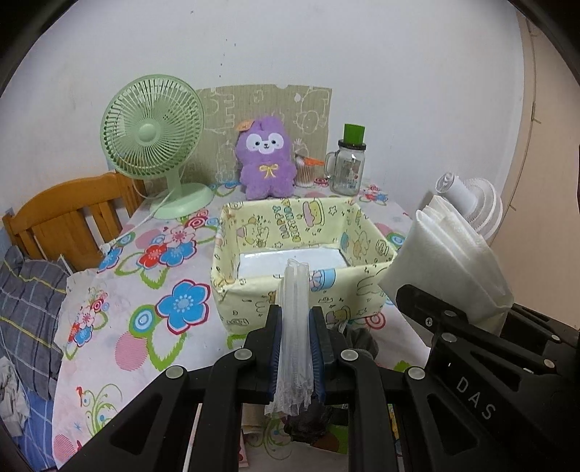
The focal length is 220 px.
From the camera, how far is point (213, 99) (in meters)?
0.458

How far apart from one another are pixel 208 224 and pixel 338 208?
0.881ft

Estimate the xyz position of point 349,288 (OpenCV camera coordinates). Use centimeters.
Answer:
(5.7, 3.5, 21.8)

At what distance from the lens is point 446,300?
0.099m

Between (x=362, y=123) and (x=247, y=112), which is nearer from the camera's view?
(x=247, y=112)

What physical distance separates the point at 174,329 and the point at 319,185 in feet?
1.696

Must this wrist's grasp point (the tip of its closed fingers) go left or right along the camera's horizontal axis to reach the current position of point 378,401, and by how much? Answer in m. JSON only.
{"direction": "right", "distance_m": 0.026}

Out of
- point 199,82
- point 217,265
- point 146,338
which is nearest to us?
point 217,265

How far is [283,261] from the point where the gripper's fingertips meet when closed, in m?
0.215

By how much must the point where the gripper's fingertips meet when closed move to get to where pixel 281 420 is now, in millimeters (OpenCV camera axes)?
(-10, 132, 47)

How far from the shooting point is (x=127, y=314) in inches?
10.03

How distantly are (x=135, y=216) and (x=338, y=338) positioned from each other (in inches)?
22.94

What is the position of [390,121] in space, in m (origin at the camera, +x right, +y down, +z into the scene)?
(0.314, -0.421, 0.572)

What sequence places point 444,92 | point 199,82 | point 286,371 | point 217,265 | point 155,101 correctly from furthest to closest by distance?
point 444,92 → point 199,82 → point 155,101 → point 217,265 → point 286,371

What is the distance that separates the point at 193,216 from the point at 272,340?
1.485 feet

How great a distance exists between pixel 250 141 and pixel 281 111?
140 millimetres

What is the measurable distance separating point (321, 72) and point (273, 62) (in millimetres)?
135

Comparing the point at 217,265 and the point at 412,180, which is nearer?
the point at 217,265

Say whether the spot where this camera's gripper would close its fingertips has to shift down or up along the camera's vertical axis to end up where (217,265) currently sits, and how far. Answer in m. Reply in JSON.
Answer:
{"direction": "up", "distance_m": 0.023}

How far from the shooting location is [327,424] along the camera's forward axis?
14.5 centimetres

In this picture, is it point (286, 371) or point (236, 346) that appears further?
point (236, 346)

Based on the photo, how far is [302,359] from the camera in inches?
3.77

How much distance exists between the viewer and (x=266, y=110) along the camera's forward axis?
50.8 centimetres

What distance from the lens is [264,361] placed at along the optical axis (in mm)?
74

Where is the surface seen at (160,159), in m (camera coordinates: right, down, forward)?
(-0.251, -0.178, 0.342)

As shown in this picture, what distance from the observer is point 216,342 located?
24.3 centimetres

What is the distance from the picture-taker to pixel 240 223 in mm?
317
